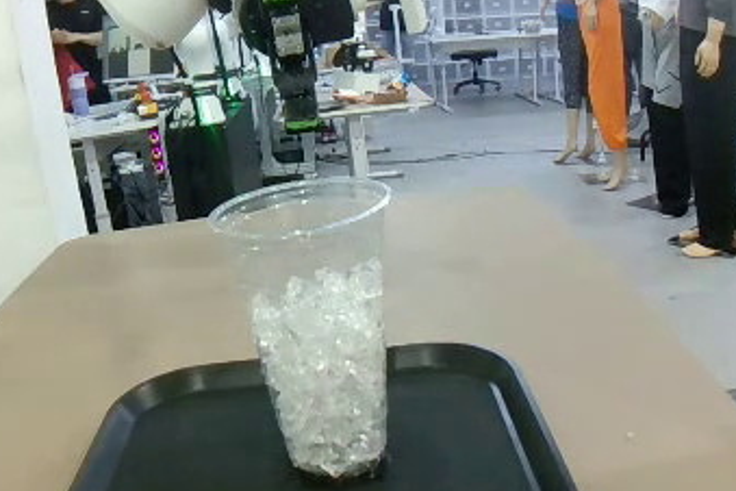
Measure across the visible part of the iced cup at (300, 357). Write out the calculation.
Real size ≈ 14.7 cm
Endpoints: (300, 183), (300, 468)
Apparent size = 468 − 183 = 285 px
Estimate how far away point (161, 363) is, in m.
0.580
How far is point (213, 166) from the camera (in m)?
2.823
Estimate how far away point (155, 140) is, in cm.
326.2
